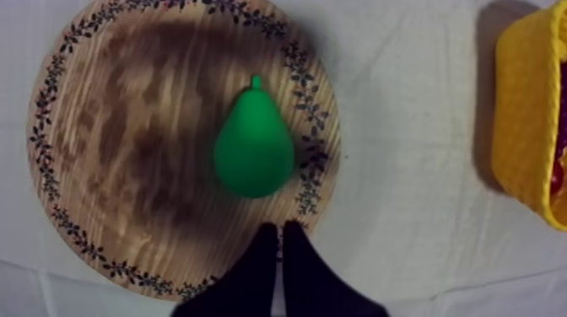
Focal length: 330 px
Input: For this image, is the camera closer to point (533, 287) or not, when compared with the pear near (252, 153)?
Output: Nope
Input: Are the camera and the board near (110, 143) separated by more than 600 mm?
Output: Nope
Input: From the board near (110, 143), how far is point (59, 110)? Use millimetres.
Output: 65
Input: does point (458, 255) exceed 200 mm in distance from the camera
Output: Yep
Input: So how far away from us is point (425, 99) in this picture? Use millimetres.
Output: 290
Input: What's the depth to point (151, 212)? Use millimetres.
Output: 277
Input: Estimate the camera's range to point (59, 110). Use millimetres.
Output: 249
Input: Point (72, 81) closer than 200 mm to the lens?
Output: Nope
